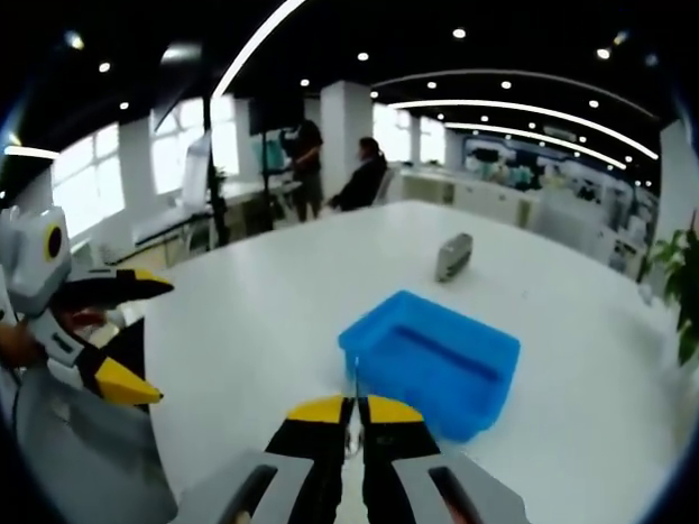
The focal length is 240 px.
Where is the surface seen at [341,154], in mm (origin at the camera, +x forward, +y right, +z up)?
(3544, -128, 1726)

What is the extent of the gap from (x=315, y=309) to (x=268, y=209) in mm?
1691

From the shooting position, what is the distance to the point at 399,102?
4.150 meters

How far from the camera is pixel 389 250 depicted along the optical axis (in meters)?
0.570

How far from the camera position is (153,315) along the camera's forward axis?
34.0 centimetres

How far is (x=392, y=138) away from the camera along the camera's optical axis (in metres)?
4.754

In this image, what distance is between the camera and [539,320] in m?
0.304

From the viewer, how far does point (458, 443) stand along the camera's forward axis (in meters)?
0.158

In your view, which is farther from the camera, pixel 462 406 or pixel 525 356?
pixel 525 356

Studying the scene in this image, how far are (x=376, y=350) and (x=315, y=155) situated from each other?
2409 mm

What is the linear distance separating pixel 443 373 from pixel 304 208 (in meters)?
2.458

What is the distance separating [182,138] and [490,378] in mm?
4367

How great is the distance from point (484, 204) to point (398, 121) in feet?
11.975

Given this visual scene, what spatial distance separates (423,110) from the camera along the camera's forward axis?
15.678ft

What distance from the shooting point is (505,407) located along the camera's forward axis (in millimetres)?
182

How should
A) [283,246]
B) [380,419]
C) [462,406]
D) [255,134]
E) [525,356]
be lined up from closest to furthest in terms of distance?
1. [380,419]
2. [462,406]
3. [525,356]
4. [283,246]
5. [255,134]

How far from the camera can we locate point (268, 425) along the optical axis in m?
0.185

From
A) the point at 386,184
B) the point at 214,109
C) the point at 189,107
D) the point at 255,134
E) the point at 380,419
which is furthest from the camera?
the point at 214,109

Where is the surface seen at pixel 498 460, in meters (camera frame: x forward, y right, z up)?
(0.129, 0.140, -0.181)

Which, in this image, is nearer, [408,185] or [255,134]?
[255,134]

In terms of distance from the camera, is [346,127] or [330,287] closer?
[330,287]

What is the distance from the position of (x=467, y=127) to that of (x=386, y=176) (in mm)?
4643

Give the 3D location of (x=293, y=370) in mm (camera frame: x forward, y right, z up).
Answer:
(254, -67, -127)
